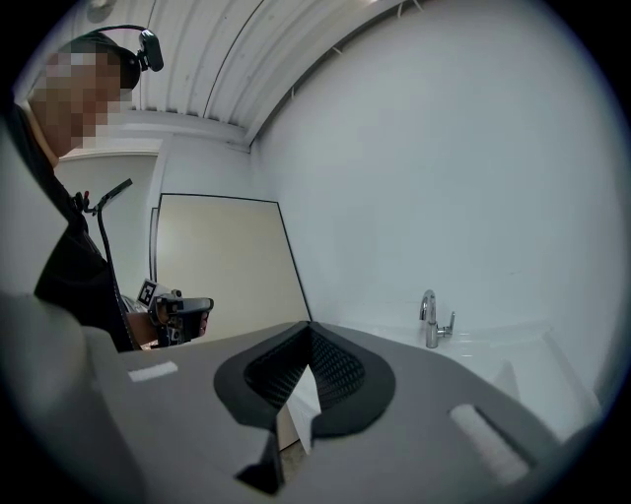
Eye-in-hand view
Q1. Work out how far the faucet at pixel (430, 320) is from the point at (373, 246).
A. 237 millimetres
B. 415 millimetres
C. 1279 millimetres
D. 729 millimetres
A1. B. 415 millimetres

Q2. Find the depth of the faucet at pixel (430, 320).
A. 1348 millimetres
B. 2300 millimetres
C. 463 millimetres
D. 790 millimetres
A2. C. 463 millimetres

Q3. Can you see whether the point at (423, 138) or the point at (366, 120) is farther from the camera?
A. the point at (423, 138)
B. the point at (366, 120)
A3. B. the point at (366, 120)

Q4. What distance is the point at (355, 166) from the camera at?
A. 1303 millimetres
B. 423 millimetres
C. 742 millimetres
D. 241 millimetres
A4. C. 742 millimetres

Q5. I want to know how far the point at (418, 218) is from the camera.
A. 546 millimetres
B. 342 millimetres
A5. A. 546 millimetres

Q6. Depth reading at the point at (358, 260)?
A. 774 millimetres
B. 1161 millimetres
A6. A. 774 millimetres

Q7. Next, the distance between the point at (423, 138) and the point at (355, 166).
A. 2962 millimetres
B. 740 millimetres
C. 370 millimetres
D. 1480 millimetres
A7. C. 370 millimetres

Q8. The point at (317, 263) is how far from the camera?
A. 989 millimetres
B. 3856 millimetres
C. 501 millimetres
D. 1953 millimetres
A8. A. 989 millimetres

